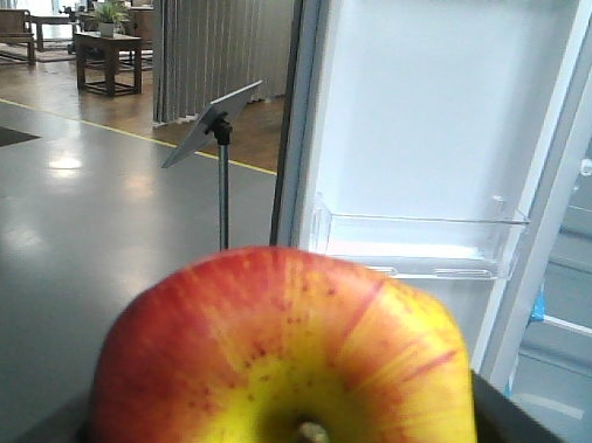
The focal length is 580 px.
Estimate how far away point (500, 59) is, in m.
0.716
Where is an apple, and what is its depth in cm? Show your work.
Location: (282, 412)
Edge pixels: (91, 403), (472, 403)
Size in the image = 472 − 91 = 381 px
Real size ≈ 6.1 cm
Depth = focal length × real size ÷ size in the image = 580 × 6.1 ÷ 381 = 9.3 cm
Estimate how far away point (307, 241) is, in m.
0.759
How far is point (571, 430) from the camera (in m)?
1.489
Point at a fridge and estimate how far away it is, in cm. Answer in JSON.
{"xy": [477, 145], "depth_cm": 76.1}
